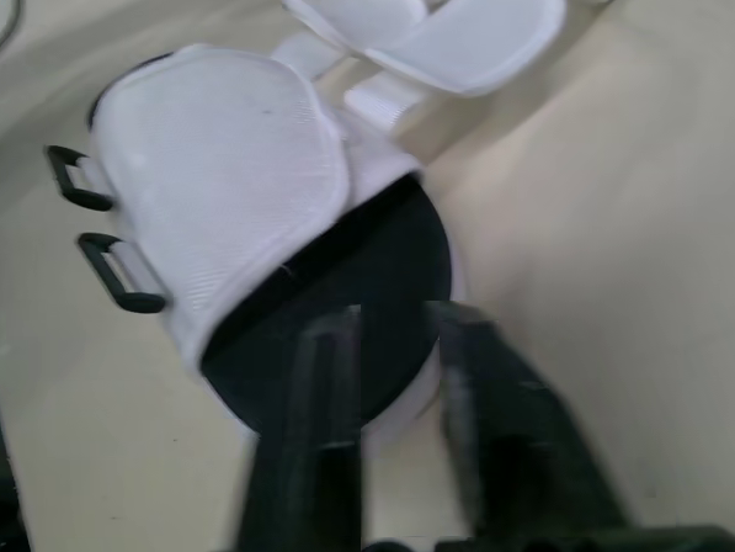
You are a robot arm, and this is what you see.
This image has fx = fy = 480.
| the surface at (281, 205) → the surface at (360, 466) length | 80 mm. |
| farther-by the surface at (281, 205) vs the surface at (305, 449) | 65 mm. |
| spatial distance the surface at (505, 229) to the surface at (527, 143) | 46 mm. |
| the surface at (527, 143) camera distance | 194 mm. |
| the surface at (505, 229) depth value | 172 mm. |
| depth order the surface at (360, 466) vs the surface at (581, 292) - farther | The surface at (581, 292). |
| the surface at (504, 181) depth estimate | 184 mm. |
